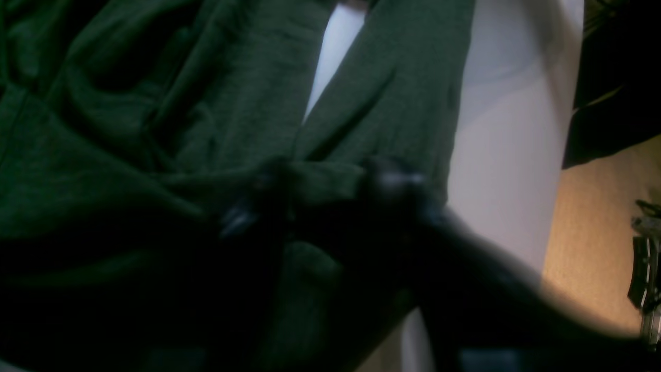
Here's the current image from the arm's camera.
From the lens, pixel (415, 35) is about 19.1 cm away.
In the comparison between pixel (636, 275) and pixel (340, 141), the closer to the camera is pixel (340, 141).
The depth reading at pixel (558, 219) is 129.5 cm.
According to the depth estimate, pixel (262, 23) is 16.8 cm from the camera.
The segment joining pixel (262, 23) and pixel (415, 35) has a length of 10.0 cm.
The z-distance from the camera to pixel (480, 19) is 24.4 cm.
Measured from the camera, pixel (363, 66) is 17.1 cm away.
